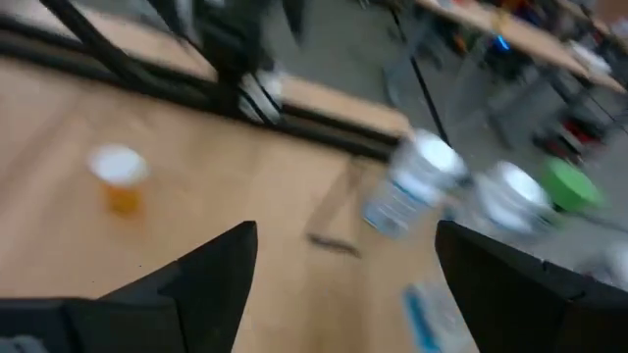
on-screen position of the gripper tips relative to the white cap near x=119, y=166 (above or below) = Below
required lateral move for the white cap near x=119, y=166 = Left
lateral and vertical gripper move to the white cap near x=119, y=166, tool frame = 8.2 inches left, then 1.7 inches down
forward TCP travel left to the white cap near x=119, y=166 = 8.0 inches
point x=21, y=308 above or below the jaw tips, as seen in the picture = Below
